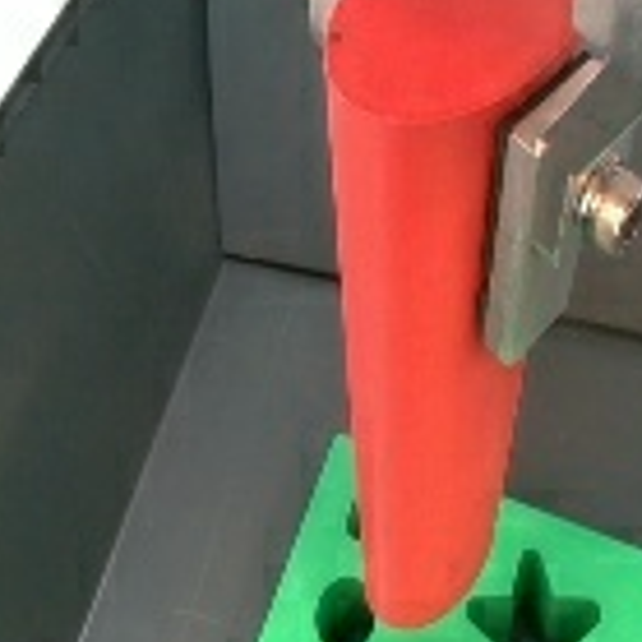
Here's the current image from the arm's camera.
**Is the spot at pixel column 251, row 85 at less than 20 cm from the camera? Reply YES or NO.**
NO

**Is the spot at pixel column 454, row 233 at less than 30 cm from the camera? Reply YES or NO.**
YES

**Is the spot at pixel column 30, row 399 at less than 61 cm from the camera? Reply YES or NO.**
YES

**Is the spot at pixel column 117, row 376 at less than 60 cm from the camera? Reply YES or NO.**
YES

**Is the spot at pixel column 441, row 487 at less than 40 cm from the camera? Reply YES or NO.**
YES

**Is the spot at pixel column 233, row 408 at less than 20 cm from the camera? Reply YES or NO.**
NO

